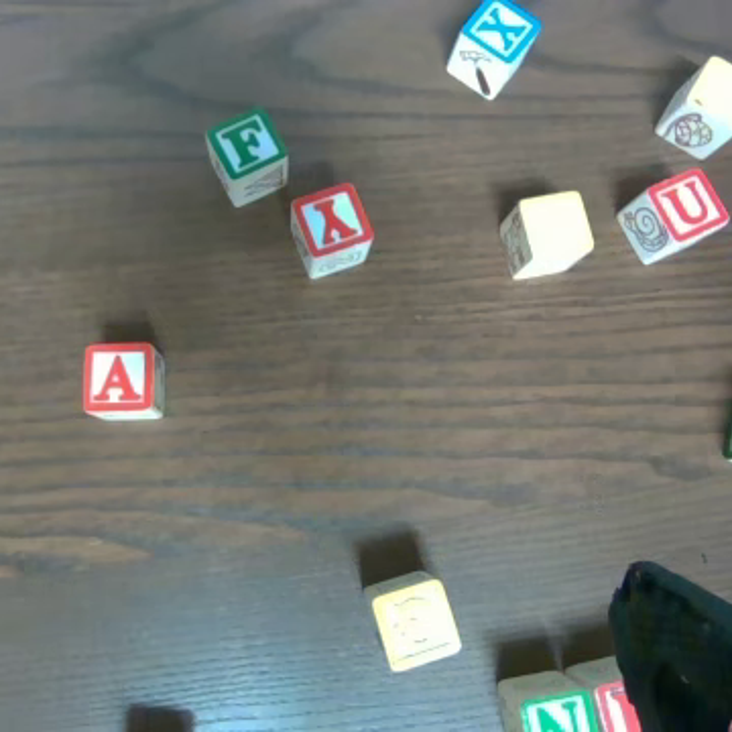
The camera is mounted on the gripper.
Quick one: in the image, is the yellow-faced cube located at (409, 598) right of the red-lettered cube located at (125, 389) or left of it?
(A) right
(B) left
Answer: (A) right
Does forward motion of 0.3 meters put the gripper's fingertips on the far side of the point level with the red-lettered cube located at (125, 389)?
(A) No
(B) Yes
Answer: (B) Yes
The red-lettered cube located at (125, 389) won't move. To reach it, does the yellow-faced cube located at (409, 598) go up or down in the image?
(A) up
(B) down
Answer: (A) up
